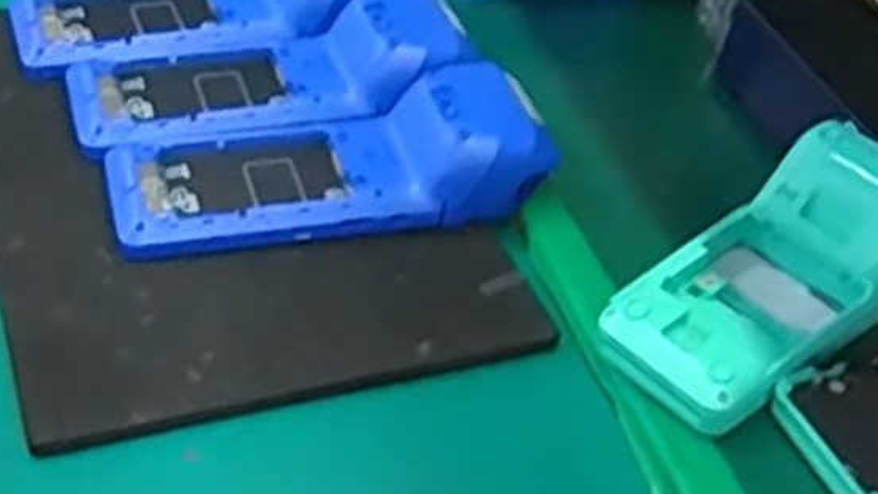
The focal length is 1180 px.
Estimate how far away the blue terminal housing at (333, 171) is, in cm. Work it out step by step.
Opposite edges: (110, 219), (548, 132)
Actual size: about 22.8 cm
Apparent size = sqrt((548 - 110)^2 + (219 - 132)^2) = 447 px
Distance = focal length * actual size / apparent size = 1180 * 22.8 / 447 = 60.2 cm
